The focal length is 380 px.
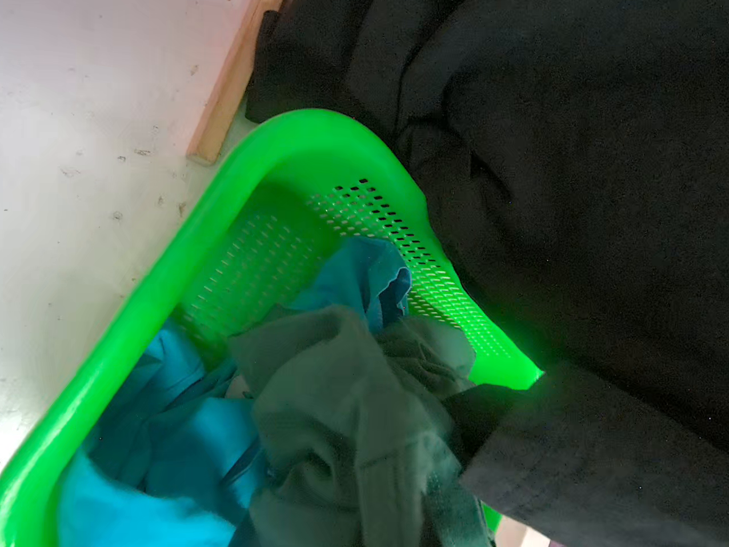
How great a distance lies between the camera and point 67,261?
222 mm

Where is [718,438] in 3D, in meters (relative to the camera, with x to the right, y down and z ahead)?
(0.136, 0.059, 0.135)

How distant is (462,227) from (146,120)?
19.3cm

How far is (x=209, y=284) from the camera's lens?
0.265 m

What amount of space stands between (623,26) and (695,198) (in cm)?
7.3

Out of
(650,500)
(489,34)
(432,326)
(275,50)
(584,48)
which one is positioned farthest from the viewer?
(432,326)

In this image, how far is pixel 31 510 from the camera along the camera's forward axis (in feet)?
0.488

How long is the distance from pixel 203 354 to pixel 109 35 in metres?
0.179

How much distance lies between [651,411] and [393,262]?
17.0 cm

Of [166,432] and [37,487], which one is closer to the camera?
[37,487]

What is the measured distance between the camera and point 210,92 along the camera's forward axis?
255 millimetres

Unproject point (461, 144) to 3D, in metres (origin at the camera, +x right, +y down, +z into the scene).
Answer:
(0.065, -0.079, 0.252)

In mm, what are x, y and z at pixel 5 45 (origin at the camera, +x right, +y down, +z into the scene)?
(-170, -101, 199)

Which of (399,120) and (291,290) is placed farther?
(291,290)

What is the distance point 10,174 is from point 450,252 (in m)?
0.232

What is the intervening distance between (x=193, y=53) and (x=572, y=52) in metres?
0.215

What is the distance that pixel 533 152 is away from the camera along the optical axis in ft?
0.692

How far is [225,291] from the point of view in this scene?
0.888 ft

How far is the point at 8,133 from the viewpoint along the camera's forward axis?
203 millimetres

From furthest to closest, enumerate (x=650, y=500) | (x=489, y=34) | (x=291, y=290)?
(x=291, y=290) → (x=489, y=34) → (x=650, y=500)

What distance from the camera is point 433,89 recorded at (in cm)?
25.7

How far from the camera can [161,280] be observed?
0.161m
